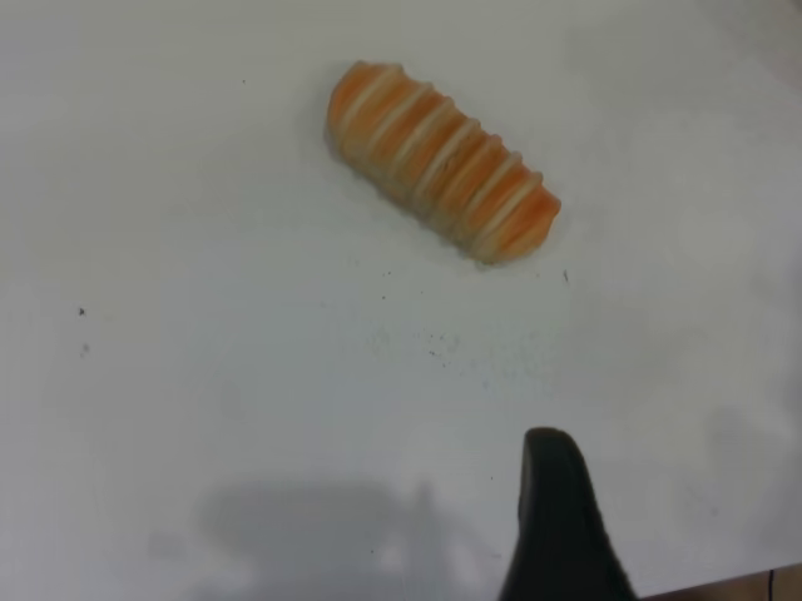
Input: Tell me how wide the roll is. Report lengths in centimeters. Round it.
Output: It measures about 6cm.
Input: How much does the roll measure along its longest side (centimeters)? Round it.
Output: 14cm.
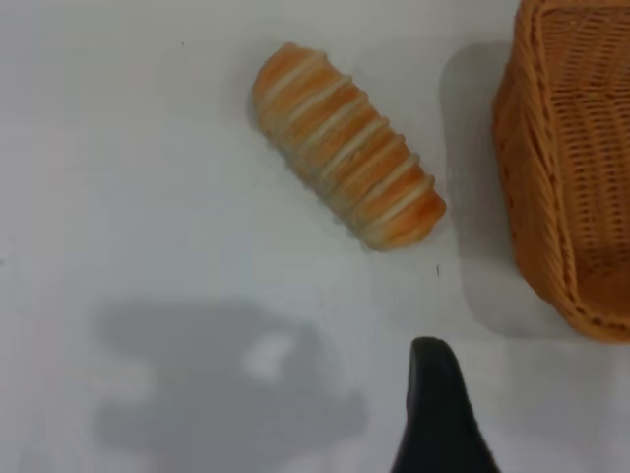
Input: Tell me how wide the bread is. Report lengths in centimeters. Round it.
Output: It measures about 6cm.
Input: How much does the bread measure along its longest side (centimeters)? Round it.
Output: 14cm.
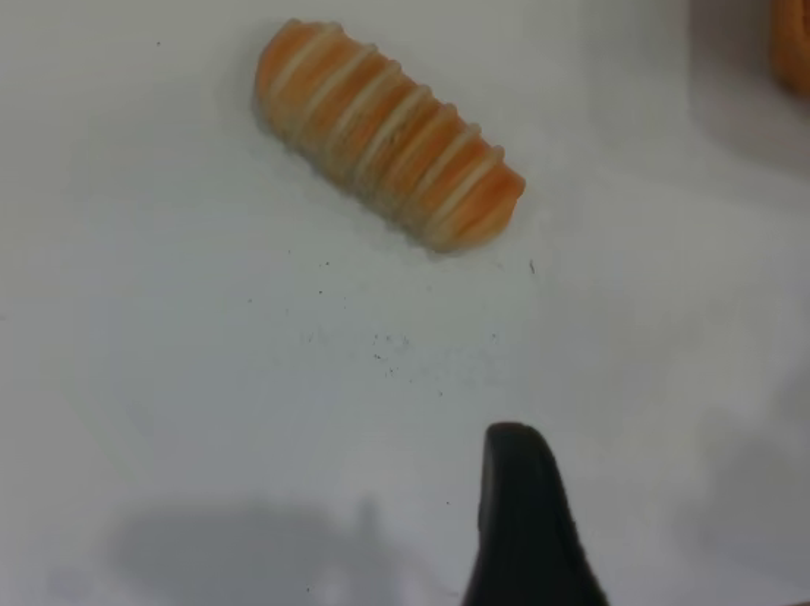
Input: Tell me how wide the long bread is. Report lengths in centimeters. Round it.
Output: It measures about 6cm.
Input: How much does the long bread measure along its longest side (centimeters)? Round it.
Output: 14cm.
